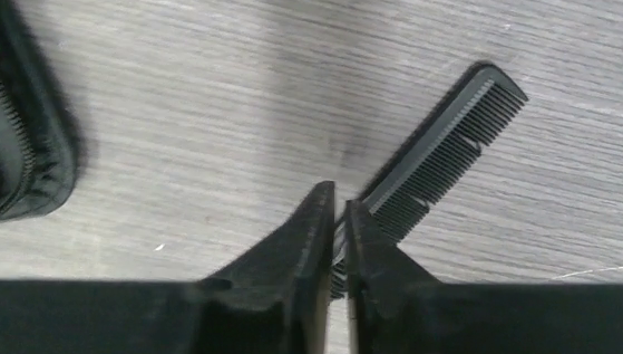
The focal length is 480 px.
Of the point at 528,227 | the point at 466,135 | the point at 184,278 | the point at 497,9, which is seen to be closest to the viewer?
the point at 497,9

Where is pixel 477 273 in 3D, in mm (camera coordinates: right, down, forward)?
(64, 37, 182)

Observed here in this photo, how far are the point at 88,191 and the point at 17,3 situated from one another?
6.4 cm

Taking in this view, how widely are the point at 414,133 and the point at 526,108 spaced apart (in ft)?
0.115

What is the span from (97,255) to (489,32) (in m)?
0.159

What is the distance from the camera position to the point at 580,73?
135 mm

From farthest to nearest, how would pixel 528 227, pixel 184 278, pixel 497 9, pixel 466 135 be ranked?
pixel 184 278 → pixel 528 227 → pixel 466 135 → pixel 497 9

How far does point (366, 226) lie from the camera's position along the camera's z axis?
11.8 cm

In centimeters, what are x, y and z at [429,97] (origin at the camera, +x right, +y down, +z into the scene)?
(3.6, -2.4, 14.3)

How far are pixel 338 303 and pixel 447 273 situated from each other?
0.045 m

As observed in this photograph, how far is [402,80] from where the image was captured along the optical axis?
14.1 centimetres

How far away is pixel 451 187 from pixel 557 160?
35mm

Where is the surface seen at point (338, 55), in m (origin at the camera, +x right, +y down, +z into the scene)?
(0.008, -0.035, 0.138)

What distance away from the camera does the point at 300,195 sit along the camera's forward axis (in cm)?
16.7

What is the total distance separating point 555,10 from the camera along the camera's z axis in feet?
0.412

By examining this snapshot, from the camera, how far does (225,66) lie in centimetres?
14.2

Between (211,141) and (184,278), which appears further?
(184,278)

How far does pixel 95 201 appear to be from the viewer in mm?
174

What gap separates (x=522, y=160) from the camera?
0.502 ft

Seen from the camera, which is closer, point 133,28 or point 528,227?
point 133,28

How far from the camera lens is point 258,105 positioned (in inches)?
5.84

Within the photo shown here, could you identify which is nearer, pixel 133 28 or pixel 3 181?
pixel 133 28
